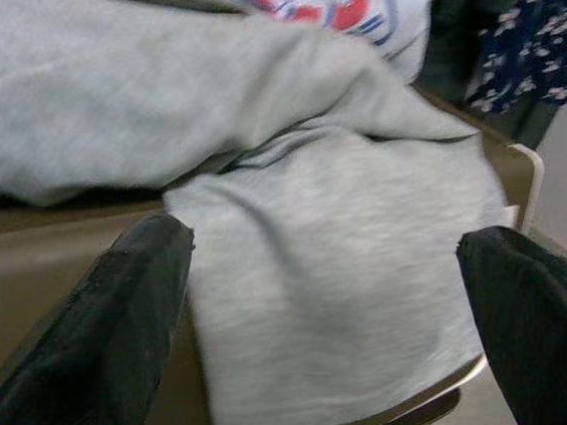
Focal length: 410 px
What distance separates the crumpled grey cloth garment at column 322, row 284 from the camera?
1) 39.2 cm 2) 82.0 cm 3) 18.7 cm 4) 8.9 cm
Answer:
3) 18.7 cm
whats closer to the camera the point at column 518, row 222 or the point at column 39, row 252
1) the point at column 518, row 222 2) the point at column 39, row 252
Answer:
2) the point at column 39, row 252
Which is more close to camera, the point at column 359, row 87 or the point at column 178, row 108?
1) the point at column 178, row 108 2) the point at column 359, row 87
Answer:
1) the point at column 178, row 108
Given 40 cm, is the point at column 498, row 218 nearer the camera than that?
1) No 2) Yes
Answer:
2) Yes
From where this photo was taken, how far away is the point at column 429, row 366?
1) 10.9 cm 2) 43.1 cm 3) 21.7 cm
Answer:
3) 21.7 cm
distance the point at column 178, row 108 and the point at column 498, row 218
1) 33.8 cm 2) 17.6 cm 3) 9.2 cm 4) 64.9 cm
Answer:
2) 17.6 cm
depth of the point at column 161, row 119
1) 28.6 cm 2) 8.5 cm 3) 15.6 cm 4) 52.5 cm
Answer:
3) 15.6 cm
